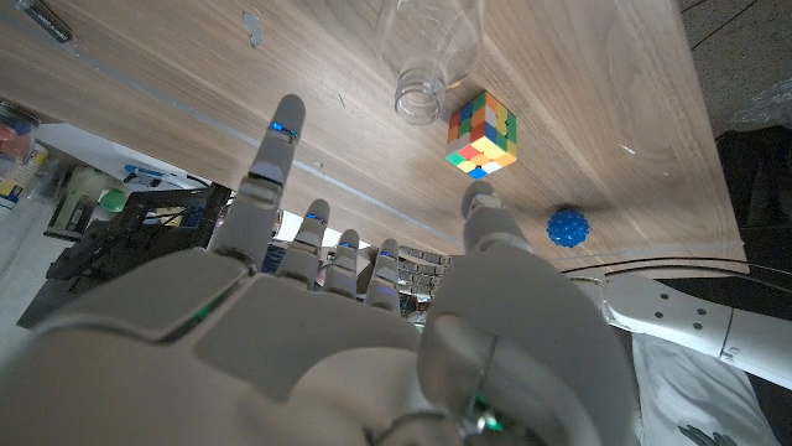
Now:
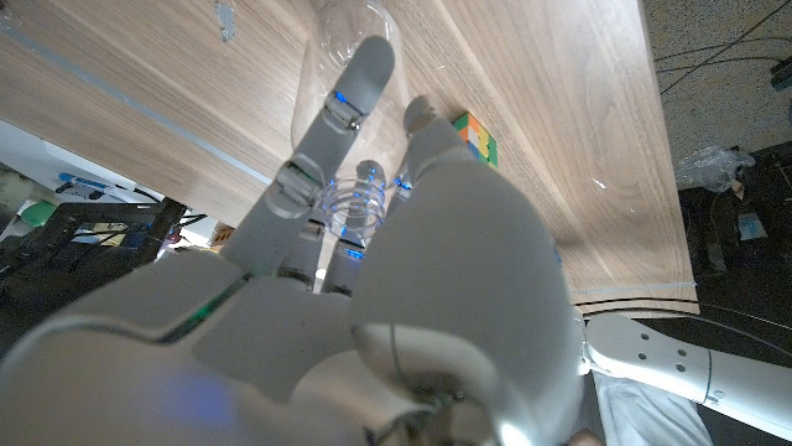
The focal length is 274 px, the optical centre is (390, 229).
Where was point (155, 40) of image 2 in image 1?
[194, 51]
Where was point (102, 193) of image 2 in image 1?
[160, 181]
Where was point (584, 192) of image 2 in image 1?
[612, 158]
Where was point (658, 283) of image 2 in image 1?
[700, 243]
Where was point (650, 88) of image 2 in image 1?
[679, 51]
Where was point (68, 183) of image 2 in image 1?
[133, 174]
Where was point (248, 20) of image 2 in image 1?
[272, 26]
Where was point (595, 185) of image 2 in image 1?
[624, 151]
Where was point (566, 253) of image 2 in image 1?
[595, 217]
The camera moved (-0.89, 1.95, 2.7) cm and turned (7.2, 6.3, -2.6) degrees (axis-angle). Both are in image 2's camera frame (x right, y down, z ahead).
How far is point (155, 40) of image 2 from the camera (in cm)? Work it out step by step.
Same point in image 1: (194, 51)
Lens distortion: small, but non-square pixels can throw off triangulation
Estimated depth ≈ 27.8 cm
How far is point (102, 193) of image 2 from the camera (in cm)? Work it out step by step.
Same point in image 1: (160, 181)
Lens distortion: small
Corrected for the turn = (160, 181) rotated by (-7.2, -6.3, 2.6) degrees = (110, 201)
Parallax in x = 110 − 102 = 8 px, too small to triangulate
Estimated depth ≈ 71.9 cm
